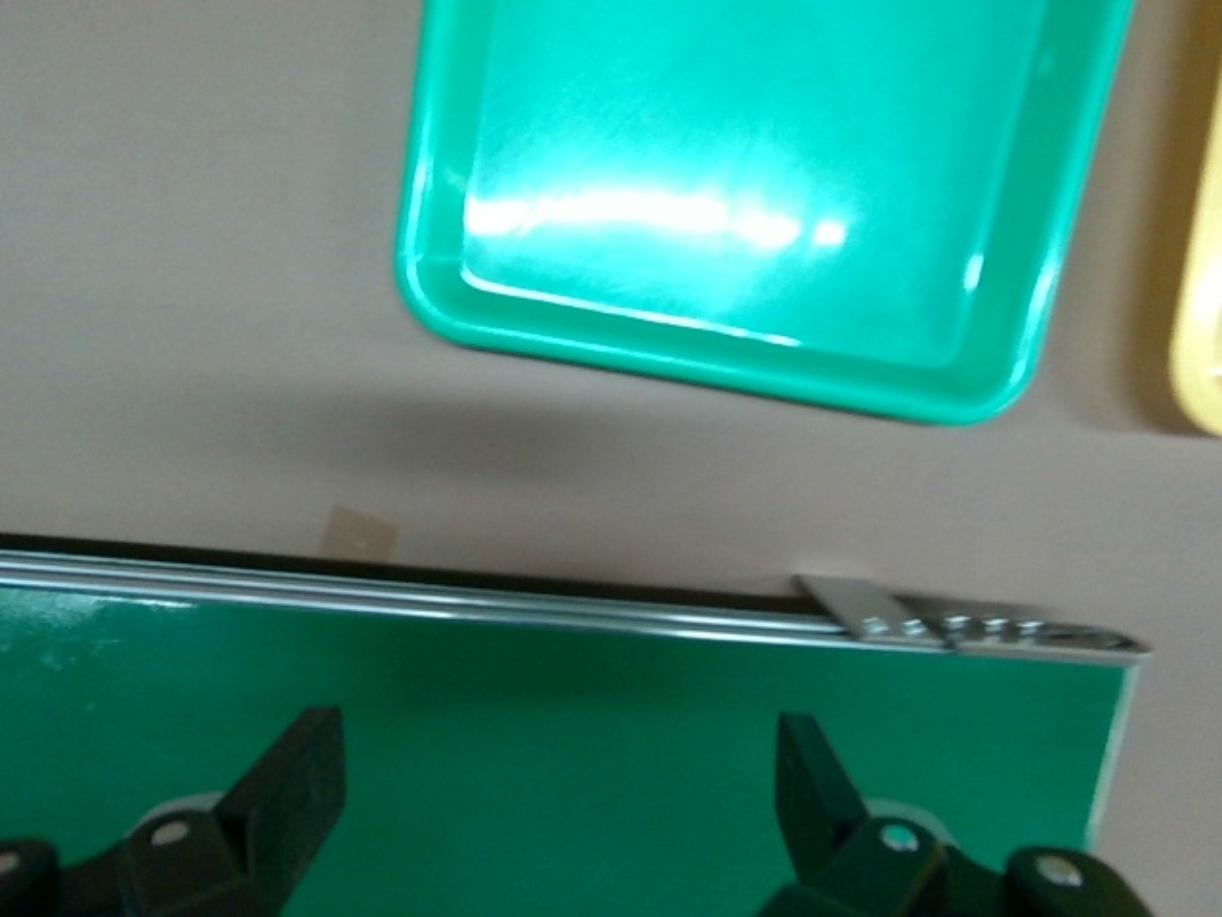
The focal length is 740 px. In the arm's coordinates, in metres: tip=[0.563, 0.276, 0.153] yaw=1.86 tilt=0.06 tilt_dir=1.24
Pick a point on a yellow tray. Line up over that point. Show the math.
Yellow tray: at (1186, 352)
Spot straight below the gripper: (570, 545)
Error right in the image ≈ 0.244 m
Error up in the image ≈ 0.082 m
Image right, in the arm's axes = (cos(yaw), sin(yaw)) = (cos(1.86), sin(1.86)) = (-0.285, 0.958)
Image up, in the arm's axes = (-sin(yaw), cos(yaw)) = (-0.958, -0.285)
Move = error right × image right + error up × image up = 0.244 × (-0.285, 0.958) + 0.082 × (-0.958, -0.285) = (-0.148, 0.210) m
New position = tip + move = (0.563, 0.276) + (-0.148, 0.210) = (0.415, 0.486) m
Distance to move = √((-0.148)² + 0.210²) = 0.257 m
Lined up before the move (within 0.02 m)? 0.257 ≥ 0.02, so no
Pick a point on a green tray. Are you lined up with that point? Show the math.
Green tray: at (787, 199)
Spot straight below the gripper: (570, 545)
Error right in the image ≈ 0.090 m
Error up in the image ≈ 0.143 m
Image right, in the arm's axes = (cos(yaw), sin(yaw)) = (cos(1.86), sin(1.86)) = (-0.285, 0.958)
Image up, in the arm's axes = (-sin(yaw), cos(yaw)) = (-0.958, -0.285)
Move = error right × image right + error up × image up = 0.090 × (-0.285, 0.958) + 0.143 × (-0.958, -0.285) = (-0.163, 0.045) m
New position = tip + move = (0.563, 0.276) + (-0.163, 0.045) = (0.400, 0.321) m
Distance to move = √((-0.163)² + 0.045²) = 0.169 m
Lined up (within 0.02 m)? 0.169 ≥ 0.02, so no
